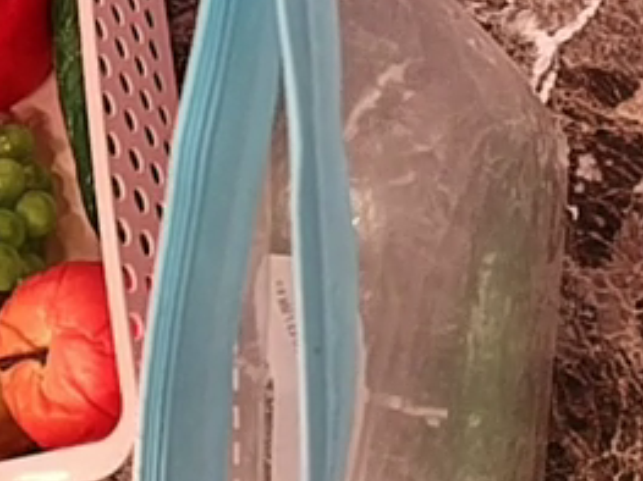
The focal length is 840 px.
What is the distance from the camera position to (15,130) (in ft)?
1.102

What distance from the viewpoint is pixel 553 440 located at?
10.26 inches

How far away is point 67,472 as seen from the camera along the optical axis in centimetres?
22.1

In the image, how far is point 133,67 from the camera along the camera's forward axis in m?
0.287

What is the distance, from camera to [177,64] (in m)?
0.340

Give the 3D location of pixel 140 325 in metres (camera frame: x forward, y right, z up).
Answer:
(0.237, -0.052, -0.025)

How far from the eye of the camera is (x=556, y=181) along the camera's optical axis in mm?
276

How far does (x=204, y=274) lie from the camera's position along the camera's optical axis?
8.3cm

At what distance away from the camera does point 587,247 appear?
0.272 m

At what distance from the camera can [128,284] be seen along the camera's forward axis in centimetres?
23.6

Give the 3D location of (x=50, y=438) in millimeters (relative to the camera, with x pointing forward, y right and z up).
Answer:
(257, -88, -65)
